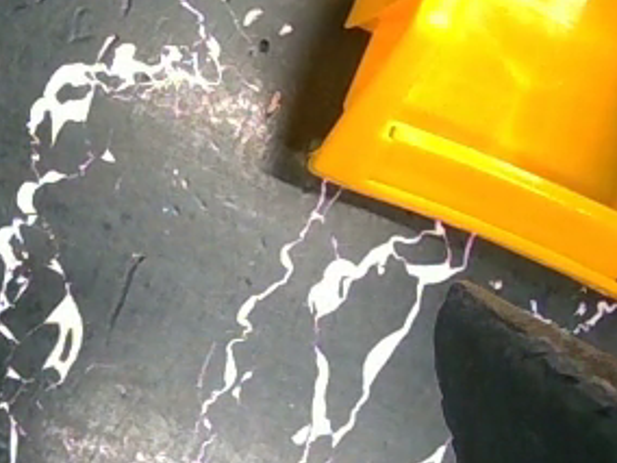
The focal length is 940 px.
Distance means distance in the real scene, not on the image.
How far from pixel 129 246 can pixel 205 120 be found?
4.7 cm

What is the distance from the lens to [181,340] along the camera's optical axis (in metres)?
0.303

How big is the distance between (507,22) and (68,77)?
5.79 inches

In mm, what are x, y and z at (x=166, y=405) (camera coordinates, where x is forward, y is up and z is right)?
(303, -56, -47)

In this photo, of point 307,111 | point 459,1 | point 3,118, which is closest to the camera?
point 459,1

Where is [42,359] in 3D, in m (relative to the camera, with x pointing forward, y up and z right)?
(0.291, -0.041, -0.085)

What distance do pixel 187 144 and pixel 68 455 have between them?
0.349ft

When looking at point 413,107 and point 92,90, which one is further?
point 413,107

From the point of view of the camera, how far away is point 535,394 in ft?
0.377

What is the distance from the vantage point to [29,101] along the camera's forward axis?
28.5 cm

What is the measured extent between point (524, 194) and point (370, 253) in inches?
2.25

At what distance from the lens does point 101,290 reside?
0.295m

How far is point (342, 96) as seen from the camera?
0.313 meters

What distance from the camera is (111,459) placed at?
0.981ft

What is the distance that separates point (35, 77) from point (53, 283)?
6.5 cm

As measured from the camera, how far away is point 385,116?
10.28 inches

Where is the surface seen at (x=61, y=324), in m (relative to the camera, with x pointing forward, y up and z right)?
(0.292, -0.030, -0.079)

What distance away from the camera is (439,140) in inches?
10.85

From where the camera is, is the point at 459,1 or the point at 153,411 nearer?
the point at 459,1

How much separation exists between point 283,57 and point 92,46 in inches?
2.45

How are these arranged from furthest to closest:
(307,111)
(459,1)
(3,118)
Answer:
(307,111)
(3,118)
(459,1)

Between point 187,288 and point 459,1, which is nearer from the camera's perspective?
point 459,1

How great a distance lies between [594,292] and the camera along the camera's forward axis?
1.120 ft
